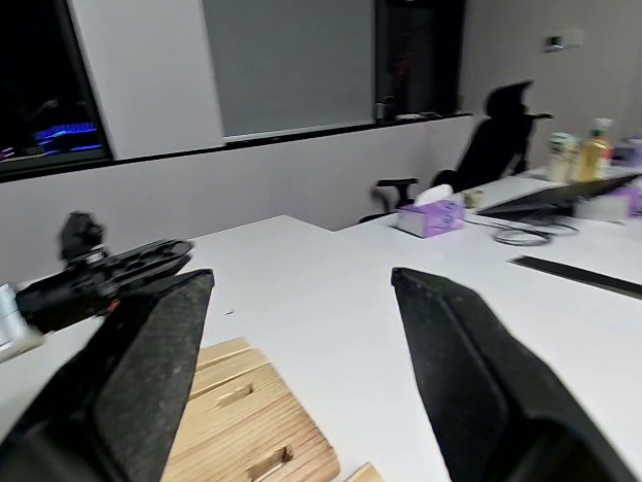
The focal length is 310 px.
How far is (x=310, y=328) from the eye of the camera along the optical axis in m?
0.440

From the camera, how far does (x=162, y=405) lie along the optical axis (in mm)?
68

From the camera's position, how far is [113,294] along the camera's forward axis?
0.278 m

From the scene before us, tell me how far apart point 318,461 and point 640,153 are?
4.669 ft

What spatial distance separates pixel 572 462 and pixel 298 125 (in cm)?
172.8

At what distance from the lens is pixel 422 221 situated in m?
0.702

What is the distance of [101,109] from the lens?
3.858 ft

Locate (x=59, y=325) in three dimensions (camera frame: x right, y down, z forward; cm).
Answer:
(-23.1, 7.5, 26.6)

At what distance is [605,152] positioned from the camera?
90.9cm

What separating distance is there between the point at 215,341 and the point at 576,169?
1.089 meters

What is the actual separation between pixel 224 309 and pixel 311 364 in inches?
7.99

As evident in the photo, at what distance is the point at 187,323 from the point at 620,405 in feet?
1.289

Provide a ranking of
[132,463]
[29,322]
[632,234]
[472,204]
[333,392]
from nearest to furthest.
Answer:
[132,463] < [29,322] < [333,392] < [632,234] < [472,204]

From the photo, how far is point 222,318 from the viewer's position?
1.587ft

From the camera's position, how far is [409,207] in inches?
29.15

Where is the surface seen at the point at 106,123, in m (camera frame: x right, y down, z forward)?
(-0.811, -0.445, 1.190)

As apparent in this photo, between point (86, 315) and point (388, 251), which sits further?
point (388, 251)

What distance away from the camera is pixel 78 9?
1076mm

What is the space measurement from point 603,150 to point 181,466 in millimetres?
1195

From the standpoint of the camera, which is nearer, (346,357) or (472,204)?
(346,357)

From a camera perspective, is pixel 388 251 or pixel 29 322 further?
pixel 388 251

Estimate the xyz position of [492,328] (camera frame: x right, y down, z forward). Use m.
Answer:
(0.035, 0.018, 0.063)

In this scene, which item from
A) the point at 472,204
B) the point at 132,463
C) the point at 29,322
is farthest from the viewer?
the point at 472,204
